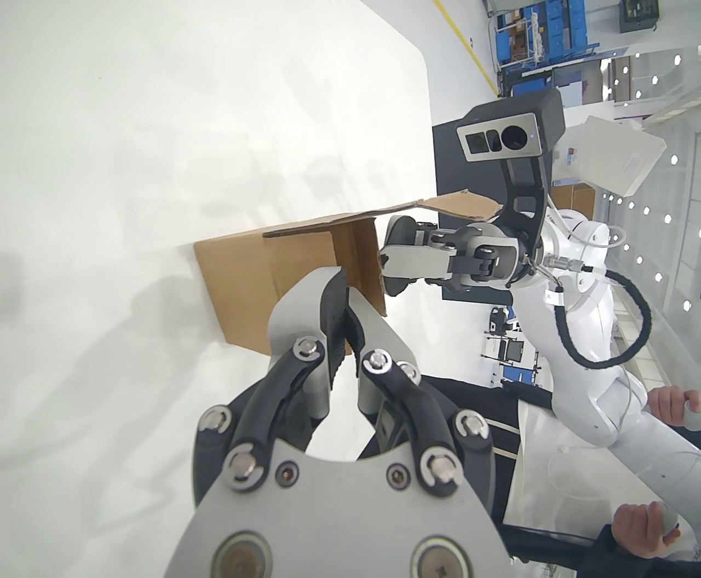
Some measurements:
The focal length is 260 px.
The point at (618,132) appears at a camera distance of 0.77 m.
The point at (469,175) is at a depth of 0.98 m.
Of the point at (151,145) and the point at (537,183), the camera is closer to the point at (151,145).
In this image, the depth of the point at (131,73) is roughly 0.14 m.
